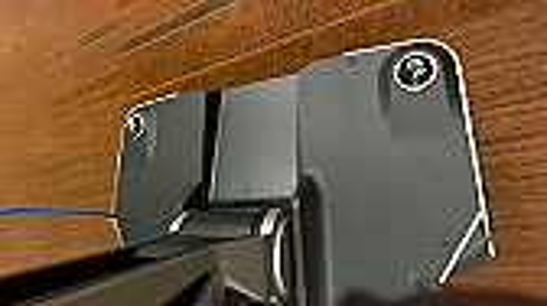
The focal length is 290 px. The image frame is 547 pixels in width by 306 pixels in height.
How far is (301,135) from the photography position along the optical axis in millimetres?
455

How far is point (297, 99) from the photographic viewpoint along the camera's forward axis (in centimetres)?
47.1

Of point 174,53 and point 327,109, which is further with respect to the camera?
point 174,53

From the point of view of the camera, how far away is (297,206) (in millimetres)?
399

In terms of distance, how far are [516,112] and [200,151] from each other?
612 mm

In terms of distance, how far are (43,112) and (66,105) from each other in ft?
0.469

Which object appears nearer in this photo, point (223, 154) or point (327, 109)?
point (327, 109)

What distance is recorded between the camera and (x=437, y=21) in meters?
0.635

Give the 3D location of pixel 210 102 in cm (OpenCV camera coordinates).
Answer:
(-11.9, -9.6, 56.2)

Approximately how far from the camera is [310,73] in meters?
0.469

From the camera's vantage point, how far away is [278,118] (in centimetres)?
51.3

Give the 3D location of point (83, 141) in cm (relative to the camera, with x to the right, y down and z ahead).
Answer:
(-68.4, -4.0, 106.2)

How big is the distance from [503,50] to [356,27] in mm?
300

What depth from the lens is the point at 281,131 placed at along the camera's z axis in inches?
19.86

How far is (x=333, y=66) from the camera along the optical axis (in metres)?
0.455

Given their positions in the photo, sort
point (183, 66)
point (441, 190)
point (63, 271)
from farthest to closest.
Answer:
point (183, 66) → point (441, 190) → point (63, 271)

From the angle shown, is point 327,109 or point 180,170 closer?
point 327,109

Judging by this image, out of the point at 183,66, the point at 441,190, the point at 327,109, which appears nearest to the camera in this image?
the point at 441,190

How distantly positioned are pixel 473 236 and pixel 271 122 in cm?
33.1

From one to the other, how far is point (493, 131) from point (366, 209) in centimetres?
38.4

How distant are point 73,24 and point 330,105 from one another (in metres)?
1.179

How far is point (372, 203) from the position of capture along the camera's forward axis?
1.291ft

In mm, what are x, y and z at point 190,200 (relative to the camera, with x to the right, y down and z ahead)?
(-147, 85, 528)
